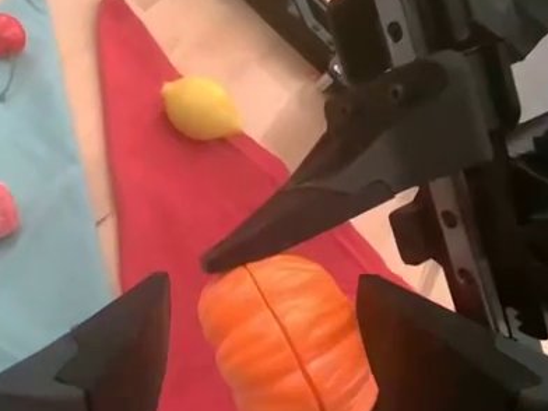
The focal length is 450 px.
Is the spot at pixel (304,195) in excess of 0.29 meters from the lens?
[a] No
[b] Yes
[a] No
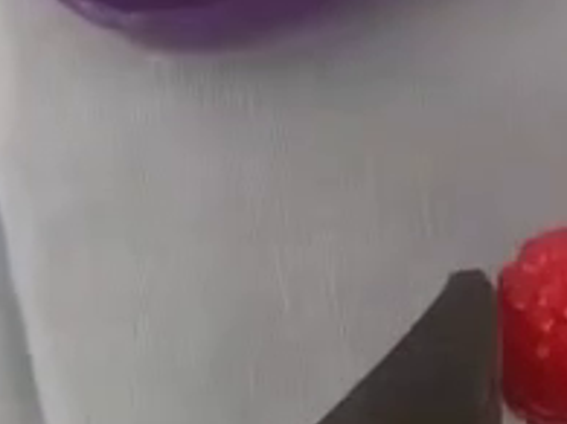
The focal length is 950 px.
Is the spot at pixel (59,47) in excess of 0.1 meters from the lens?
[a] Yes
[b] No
[a] Yes
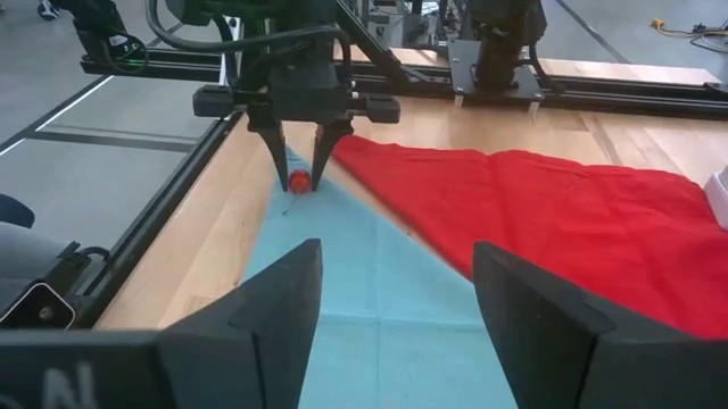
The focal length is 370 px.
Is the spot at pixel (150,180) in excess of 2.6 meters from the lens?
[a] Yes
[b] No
[b] No
